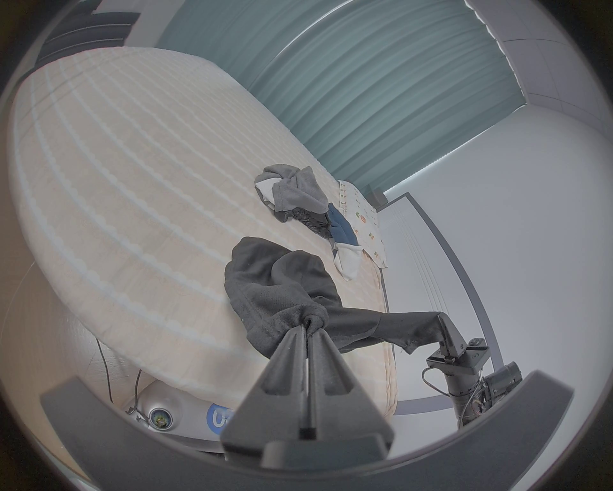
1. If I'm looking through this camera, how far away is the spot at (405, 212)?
about 115.6 cm
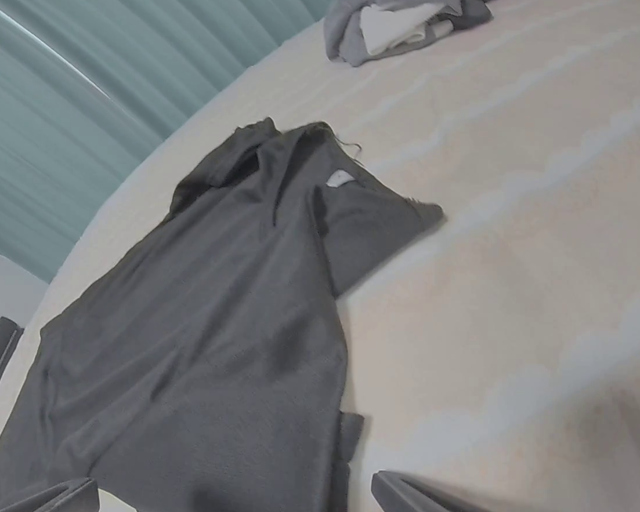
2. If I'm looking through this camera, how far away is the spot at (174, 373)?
about 15.0 cm
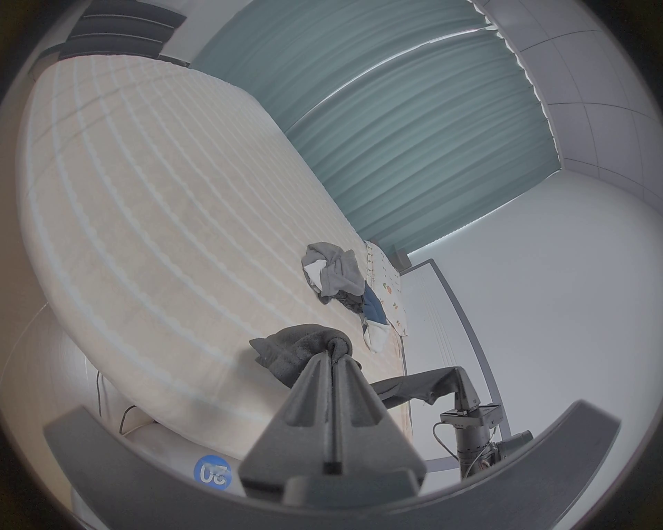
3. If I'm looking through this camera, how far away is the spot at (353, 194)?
about 163.4 cm
